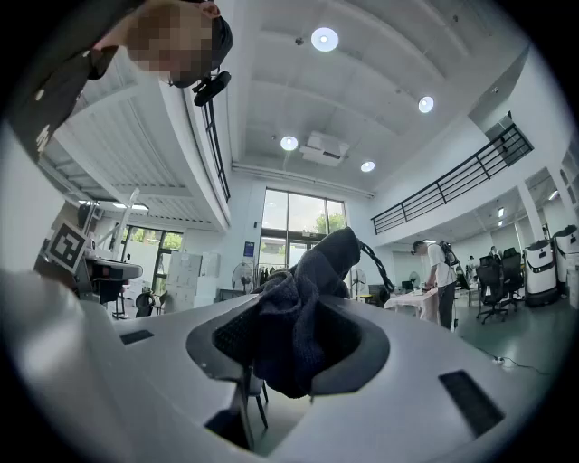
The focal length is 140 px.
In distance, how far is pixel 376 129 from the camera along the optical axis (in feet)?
12.268

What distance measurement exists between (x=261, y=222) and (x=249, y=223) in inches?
15.06

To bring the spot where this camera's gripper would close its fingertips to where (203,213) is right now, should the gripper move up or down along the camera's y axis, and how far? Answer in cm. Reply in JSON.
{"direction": "up", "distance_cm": 44.6}

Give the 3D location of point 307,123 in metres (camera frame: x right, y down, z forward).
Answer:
(0.602, -3.497, 3.869)

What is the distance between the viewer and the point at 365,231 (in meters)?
5.194

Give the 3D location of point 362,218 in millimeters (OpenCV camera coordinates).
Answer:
(3102, -441, 5389)

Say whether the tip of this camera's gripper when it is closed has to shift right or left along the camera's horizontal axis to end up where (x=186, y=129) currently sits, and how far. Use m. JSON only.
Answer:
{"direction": "left", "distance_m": 1.136}

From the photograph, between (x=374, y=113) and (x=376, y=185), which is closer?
(x=374, y=113)

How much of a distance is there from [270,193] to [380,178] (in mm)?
4758

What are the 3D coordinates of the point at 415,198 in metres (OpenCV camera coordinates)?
(4.214, -1.010, 3.541)

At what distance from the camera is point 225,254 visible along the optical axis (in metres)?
3.723

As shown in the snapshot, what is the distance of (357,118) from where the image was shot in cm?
355.4

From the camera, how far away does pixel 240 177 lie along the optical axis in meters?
4.645

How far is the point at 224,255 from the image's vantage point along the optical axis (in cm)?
371.1

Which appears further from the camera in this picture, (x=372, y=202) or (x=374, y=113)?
(x=372, y=202)

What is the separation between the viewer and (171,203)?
268.5 centimetres

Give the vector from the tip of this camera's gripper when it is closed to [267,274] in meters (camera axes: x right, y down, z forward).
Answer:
(-0.605, 1.241, 3.638)

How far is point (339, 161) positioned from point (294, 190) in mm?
1981

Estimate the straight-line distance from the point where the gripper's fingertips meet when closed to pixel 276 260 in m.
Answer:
4.316

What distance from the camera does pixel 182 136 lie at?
3.555 feet

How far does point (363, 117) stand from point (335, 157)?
71.02 inches

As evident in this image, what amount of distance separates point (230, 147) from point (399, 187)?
603.6 centimetres

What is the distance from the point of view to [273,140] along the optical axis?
174.20 inches

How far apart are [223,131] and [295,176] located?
9.086ft
